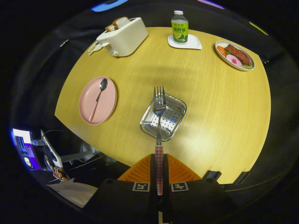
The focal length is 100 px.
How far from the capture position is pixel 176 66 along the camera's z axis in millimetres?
324

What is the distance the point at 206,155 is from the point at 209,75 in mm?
306

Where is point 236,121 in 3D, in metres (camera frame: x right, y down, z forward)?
(0.279, 0.033, 0.239)

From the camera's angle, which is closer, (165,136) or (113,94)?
(165,136)

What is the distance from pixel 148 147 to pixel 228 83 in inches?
14.68

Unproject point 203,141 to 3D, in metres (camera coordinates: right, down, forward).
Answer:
(0.156, 0.100, 0.257)

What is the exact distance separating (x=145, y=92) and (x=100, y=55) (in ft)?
1.376

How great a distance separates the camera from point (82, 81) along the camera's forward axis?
1.446 feet

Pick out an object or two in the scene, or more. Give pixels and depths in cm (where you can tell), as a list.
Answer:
- white toaster [123,39]
- white coaster [193,43]: 31.0 cm
- pink plate [108,102]: 36.2 cm
- green bottle [179,28]
- wire cutlery holder [174,123]
- fork [159,124]

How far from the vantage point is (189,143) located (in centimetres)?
26.6

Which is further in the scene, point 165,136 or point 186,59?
point 186,59

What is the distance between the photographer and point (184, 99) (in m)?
0.296

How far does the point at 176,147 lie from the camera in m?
0.275

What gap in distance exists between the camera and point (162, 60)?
34.3 cm

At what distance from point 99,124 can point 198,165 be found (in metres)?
0.392

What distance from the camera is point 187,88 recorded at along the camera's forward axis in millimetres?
300

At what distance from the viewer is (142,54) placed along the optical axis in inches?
14.66

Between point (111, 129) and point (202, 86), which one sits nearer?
point (202, 86)
